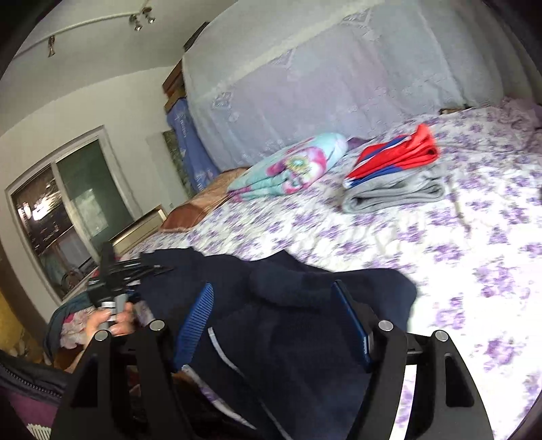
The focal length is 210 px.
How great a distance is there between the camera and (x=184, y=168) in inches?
68.84

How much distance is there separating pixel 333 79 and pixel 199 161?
1213 mm

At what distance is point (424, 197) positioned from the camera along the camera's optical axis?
1.082 ft

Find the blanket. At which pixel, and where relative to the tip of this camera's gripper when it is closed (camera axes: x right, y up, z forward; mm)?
(295, 169), offset (72, 235, 524)

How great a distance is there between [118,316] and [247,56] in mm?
1226

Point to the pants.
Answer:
(305, 325)

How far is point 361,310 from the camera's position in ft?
0.273

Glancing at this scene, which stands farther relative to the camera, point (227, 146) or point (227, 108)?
point (227, 146)

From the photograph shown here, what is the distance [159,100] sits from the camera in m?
1.573

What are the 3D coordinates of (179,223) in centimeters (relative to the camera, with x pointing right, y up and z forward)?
(-44.6, 3.8, 93.3)

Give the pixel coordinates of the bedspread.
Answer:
(457,244)

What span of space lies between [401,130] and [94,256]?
2267 millimetres

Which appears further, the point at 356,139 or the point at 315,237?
the point at 356,139

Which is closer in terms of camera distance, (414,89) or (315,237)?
(315,237)

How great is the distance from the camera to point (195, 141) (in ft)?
5.015

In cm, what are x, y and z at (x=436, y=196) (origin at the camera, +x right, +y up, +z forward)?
(32.0, 6.7, 31.1)

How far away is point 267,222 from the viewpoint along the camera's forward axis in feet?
1.802

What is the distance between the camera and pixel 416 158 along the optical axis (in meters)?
0.320

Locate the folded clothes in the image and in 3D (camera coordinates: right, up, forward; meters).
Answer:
[396,176], at (0.246, 0.108, 0.351)

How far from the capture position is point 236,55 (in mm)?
845

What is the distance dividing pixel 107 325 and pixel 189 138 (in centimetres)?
167.1
